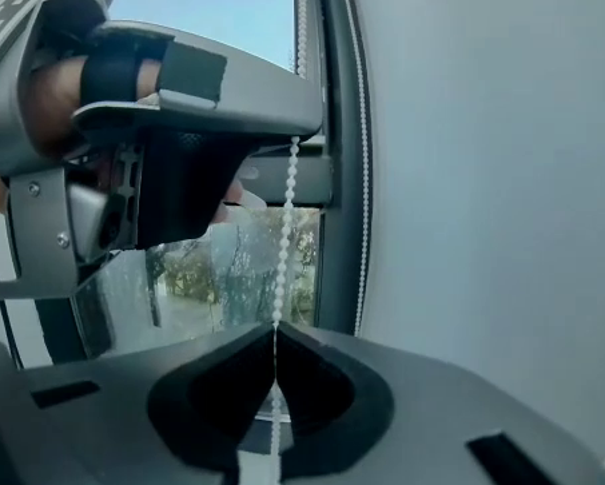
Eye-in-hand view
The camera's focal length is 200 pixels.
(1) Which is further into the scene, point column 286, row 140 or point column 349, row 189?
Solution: Point column 349, row 189
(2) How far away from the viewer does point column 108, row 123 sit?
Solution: About 5.9 centimeters
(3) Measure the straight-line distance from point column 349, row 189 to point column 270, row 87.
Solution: About 14.2 centimeters
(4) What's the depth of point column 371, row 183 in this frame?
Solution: About 20.9 centimeters
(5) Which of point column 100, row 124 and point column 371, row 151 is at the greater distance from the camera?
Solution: Point column 371, row 151
